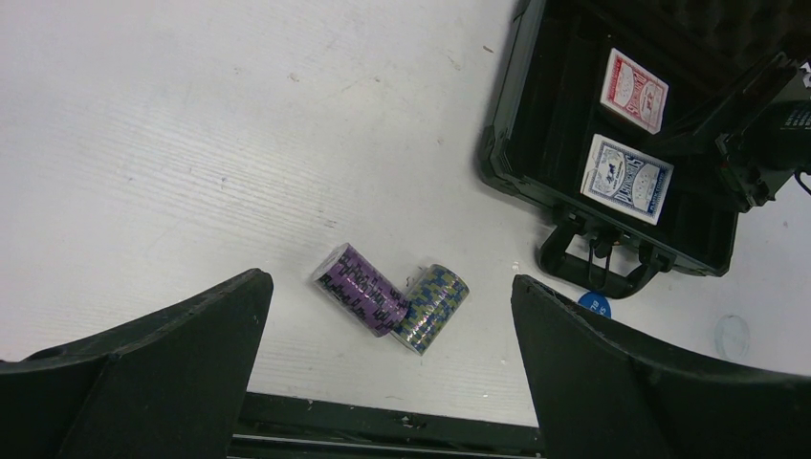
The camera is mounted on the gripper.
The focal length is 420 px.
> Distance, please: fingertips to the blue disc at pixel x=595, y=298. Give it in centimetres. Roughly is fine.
36
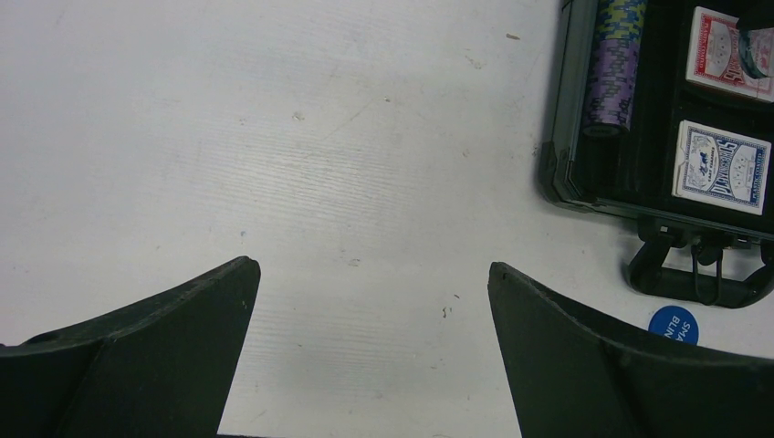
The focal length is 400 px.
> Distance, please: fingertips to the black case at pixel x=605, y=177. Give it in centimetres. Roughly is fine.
26
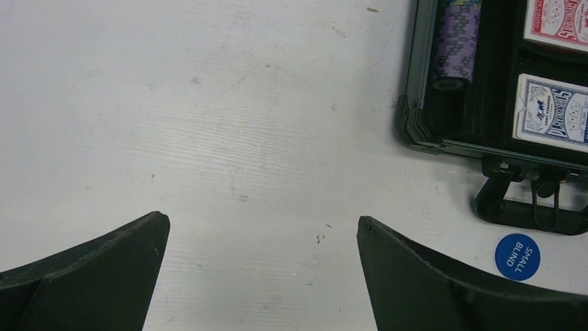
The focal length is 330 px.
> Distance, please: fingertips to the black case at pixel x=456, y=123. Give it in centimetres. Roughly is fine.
26
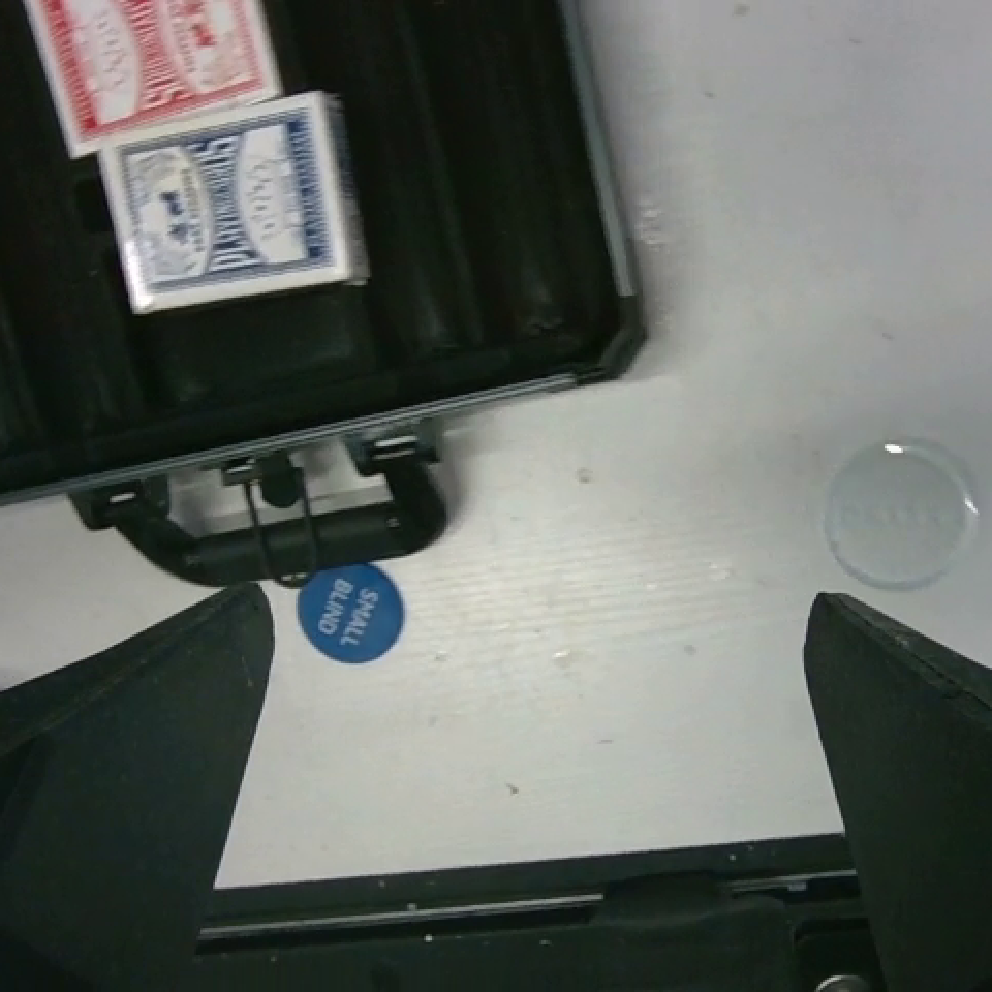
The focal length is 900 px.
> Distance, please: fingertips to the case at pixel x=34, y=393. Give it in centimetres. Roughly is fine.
33
